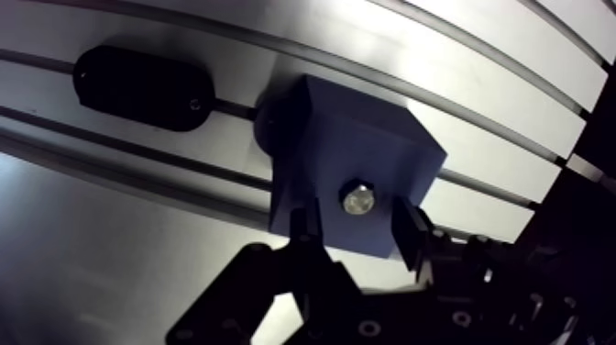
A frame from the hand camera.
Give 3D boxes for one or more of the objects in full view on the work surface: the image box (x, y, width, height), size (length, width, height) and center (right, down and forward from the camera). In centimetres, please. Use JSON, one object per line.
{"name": "black oblong plastic part", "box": [72, 46, 143, 86], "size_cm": [10.1, 4.3, 1.6], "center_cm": [-10.9, -5.6, 20.5]}

